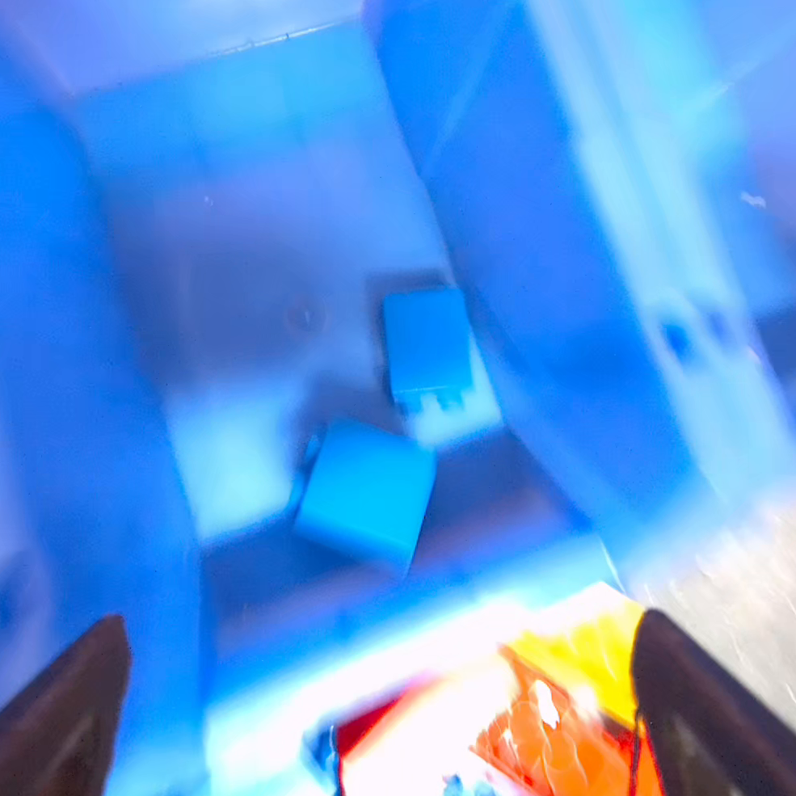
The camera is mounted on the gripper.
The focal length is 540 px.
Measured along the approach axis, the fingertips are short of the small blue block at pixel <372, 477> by 83 millimetres.
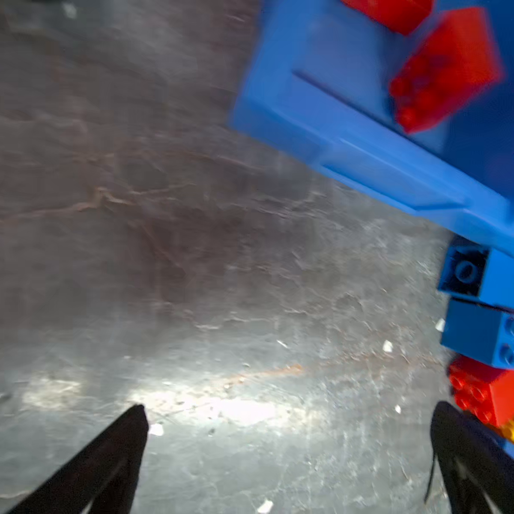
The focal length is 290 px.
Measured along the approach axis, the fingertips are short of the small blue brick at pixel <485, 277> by 91 millimetres.
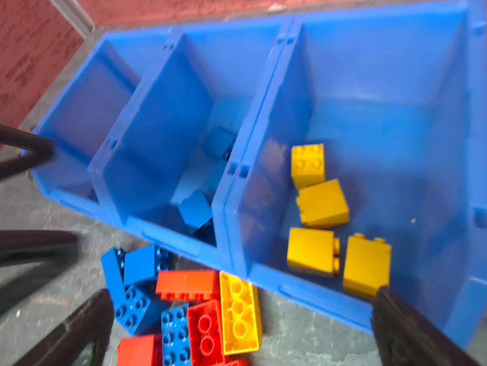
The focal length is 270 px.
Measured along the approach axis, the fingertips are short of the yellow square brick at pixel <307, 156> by 178 millimetres.
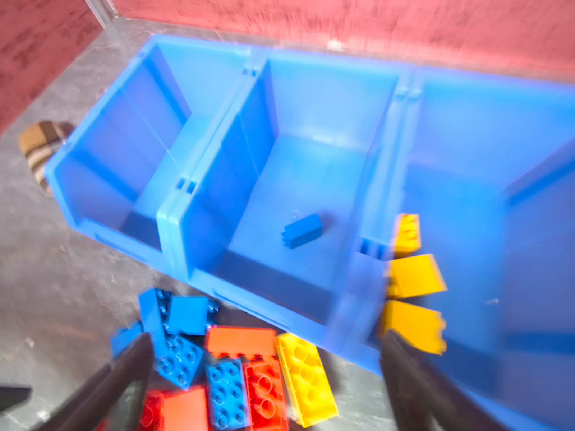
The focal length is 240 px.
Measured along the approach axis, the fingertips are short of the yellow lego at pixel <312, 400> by 56 millimetres.
